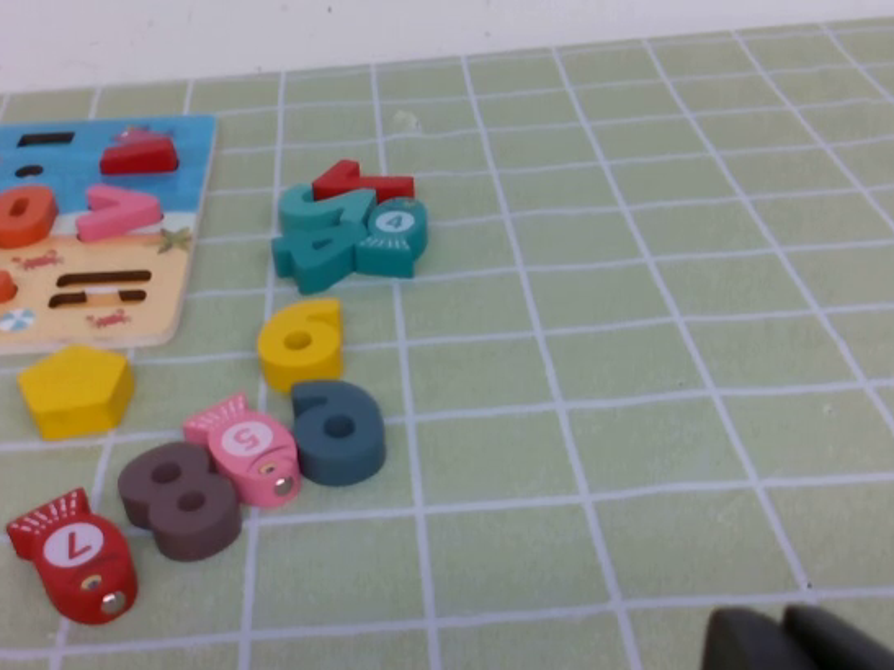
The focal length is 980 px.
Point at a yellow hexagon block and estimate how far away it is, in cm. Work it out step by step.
Pixel: (79, 391)
Opposite edges: (29, 412), (131, 371)
Size in pixels = sqrt((131 - 29)^2 + (412 - 371)^2) = 110 px
Physical size: about 3.6 cm
Depth = focal length * physical size / size in pixels = 980 * 3.6 / 110 = 32.1 cm
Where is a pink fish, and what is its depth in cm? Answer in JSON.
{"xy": [249, 445], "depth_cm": 31.0}
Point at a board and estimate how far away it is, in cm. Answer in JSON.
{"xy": [105, 293], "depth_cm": 39.1}
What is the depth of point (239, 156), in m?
0.489
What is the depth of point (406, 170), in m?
0.471
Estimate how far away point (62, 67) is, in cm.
56.9
